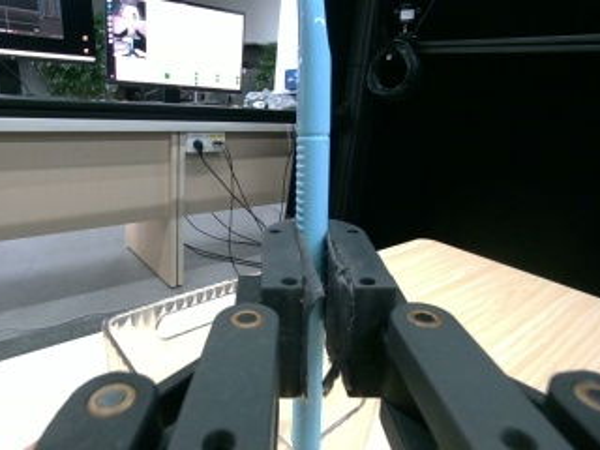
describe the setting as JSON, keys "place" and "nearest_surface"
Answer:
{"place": "office or lab with desks and monitors", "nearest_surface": "light wood-look tabletop"}
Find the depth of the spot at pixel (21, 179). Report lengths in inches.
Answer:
47 inches
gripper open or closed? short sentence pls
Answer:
The gripper's jaws are closed on something thin.
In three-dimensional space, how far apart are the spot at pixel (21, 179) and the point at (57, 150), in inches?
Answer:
5 inches
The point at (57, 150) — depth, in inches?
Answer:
48 inches
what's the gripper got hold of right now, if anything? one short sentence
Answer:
It's holding a long, thin light blue plastic object upright, which looks like a toothbrush handle.
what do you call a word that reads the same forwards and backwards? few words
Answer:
A palindrome
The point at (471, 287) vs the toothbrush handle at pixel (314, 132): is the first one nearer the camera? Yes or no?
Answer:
no
